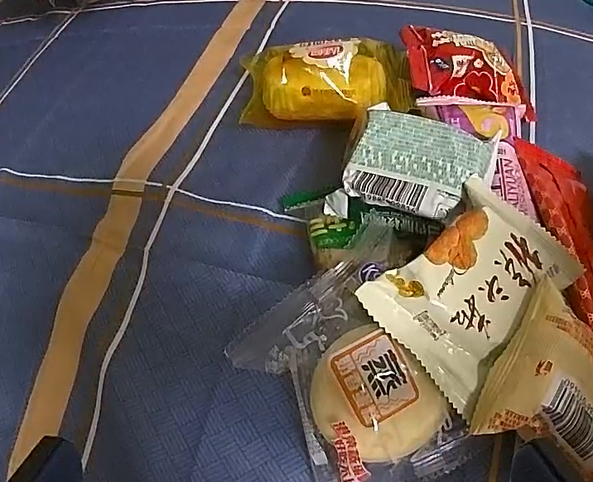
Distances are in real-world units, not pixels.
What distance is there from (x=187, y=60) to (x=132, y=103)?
0.059 m

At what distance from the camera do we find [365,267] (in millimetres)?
206

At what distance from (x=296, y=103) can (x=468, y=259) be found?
157mm

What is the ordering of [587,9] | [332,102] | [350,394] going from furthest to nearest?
[587,9] → [332,102] → [350,394]

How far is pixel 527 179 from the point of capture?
245 millimetres

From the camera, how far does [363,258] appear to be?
0.744 feet

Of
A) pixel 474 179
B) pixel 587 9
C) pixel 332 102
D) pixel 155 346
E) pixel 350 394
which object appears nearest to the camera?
pixel 350 394

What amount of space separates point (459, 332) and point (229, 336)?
113 mm

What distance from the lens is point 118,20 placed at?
1.465 feet

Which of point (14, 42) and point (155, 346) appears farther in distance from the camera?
point (14, 42)

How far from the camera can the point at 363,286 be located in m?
0.188

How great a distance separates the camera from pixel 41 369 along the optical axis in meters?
0.249

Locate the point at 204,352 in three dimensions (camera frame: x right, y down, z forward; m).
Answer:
(-0.045, 0.054, 0.243)

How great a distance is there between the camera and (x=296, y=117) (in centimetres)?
31.0

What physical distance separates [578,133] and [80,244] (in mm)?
323

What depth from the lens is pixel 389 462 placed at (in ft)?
0.597

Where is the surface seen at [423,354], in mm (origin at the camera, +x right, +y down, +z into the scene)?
(47, 42, 182)

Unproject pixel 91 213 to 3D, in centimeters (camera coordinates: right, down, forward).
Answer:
(-13.0, -2.0, 30.6)

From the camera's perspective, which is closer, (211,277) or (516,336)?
(516,336)

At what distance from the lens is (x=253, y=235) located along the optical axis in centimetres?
27.9

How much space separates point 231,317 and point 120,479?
9.8 cm

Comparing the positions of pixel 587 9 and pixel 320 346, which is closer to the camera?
pixel 320 346

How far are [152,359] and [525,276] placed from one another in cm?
17.9
